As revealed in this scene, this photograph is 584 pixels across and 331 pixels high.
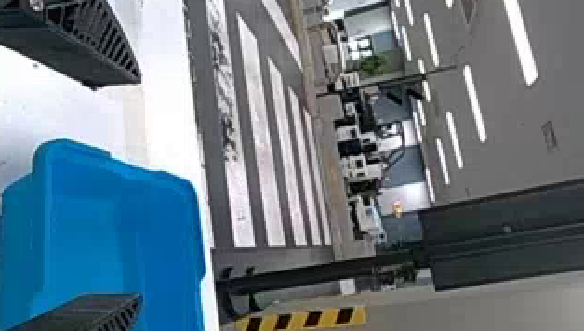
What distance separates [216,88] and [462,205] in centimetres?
198.8

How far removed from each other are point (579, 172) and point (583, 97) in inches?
26.95

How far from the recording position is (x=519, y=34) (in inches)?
167.90

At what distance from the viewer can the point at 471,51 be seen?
617.7cm

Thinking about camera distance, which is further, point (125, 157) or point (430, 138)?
point (430, 138)

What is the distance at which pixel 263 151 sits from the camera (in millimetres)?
3854

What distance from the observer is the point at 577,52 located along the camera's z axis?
3375mm

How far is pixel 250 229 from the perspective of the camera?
308.7cm

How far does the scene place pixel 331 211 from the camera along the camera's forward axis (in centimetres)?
743.4

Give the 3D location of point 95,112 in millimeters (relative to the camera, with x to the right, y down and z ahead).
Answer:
(-233, -63, 476)

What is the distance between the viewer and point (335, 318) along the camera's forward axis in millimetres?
2337

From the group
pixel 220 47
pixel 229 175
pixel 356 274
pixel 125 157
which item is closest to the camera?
pixel 125 157

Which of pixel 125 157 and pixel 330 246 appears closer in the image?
pixel 125 157

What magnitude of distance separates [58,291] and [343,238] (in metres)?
7.222

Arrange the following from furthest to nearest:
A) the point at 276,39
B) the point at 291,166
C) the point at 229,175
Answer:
1. the point at 276,39
2. the point at 291,166
3. the point at 229,175

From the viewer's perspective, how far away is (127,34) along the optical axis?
1.890 ft

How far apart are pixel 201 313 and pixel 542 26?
446.0 cm

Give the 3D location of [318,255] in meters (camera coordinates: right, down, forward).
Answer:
(0.363, 1.235, 5.469)

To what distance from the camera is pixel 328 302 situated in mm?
2579

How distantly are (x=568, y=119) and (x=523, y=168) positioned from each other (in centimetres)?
131.8

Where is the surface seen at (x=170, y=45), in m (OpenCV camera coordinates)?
(-0.211, -0.207, 0.703)

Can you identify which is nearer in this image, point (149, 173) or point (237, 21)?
point (149, 173)

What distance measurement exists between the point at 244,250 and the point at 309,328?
0.784 meters
